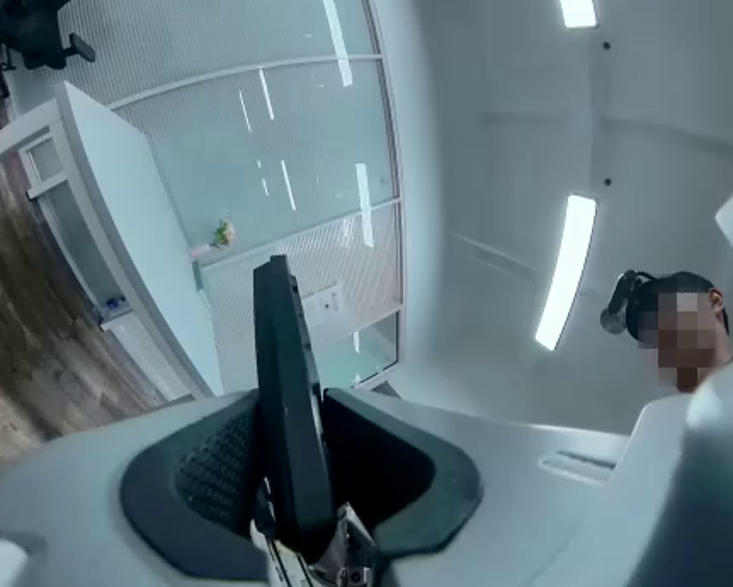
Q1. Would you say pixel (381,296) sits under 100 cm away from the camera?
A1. No

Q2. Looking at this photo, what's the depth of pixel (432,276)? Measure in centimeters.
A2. Estimated at 299.2 cm.

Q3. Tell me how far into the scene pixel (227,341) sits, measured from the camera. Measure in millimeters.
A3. About 1842 mm from the camera.

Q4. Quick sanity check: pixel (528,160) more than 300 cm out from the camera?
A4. No

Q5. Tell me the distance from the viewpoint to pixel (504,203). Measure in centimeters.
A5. About 242.9 cm from the camera.

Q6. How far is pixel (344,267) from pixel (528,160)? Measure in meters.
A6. That's roughly 2.006 m.

